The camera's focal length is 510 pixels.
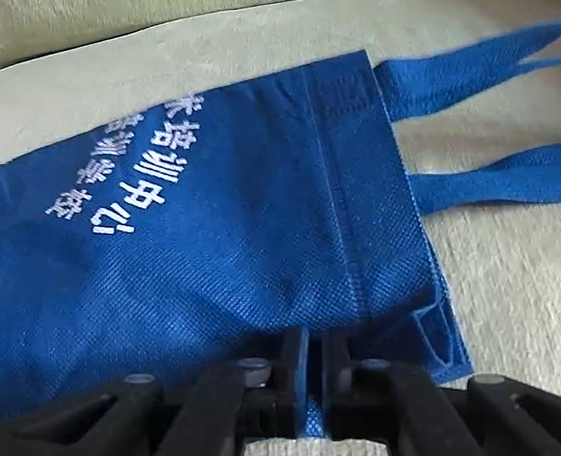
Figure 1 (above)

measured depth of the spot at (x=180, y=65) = 48.8cm
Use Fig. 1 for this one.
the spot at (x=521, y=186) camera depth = 22.3cm
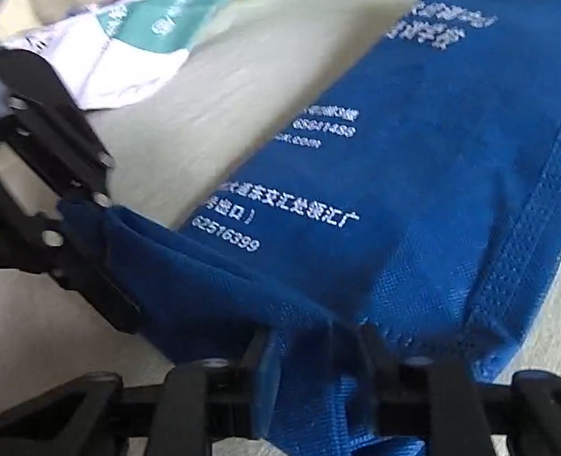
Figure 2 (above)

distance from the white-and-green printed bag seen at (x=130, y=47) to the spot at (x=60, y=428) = 59.5cm
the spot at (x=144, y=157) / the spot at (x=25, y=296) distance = 17.0cm
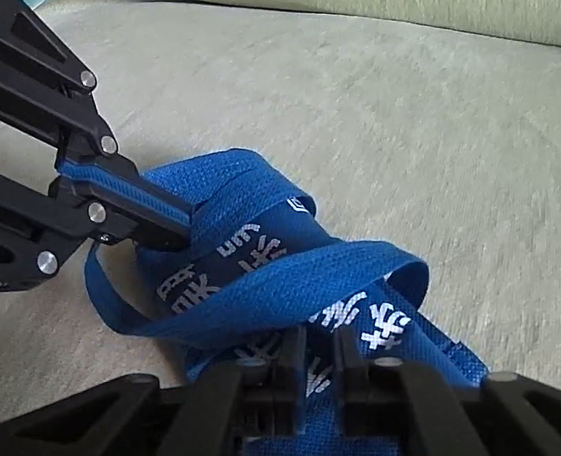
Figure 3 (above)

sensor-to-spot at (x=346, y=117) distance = 34.6cm
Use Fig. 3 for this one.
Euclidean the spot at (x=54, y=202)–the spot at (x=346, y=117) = 22.5cm
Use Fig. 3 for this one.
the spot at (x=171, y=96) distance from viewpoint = 39.2cm
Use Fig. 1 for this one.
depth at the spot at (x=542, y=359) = 17.3cm
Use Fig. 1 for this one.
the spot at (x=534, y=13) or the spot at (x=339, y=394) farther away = the spot at (x=534, y=13)
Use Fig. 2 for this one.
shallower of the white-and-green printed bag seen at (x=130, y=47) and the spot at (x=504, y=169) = the spot at (x=504, y=169)
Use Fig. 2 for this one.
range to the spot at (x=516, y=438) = 7.9cm
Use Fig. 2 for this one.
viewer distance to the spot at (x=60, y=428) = 7.9cm
